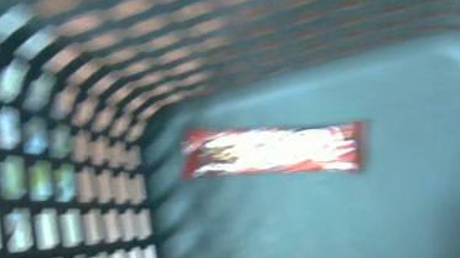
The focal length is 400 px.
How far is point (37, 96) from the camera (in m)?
0.267
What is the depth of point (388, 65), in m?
0.403
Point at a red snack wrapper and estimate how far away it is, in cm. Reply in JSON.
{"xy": [227, 153], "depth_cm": 41.5}
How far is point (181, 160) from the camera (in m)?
0.423
